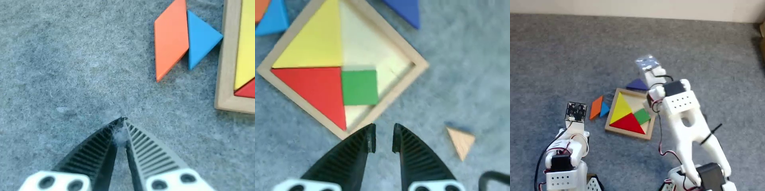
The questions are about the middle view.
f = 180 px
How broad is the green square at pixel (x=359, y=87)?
3.5 centimetres
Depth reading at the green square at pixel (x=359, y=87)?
17.8 centimetres
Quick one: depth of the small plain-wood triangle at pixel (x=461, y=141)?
19.6 centimetres
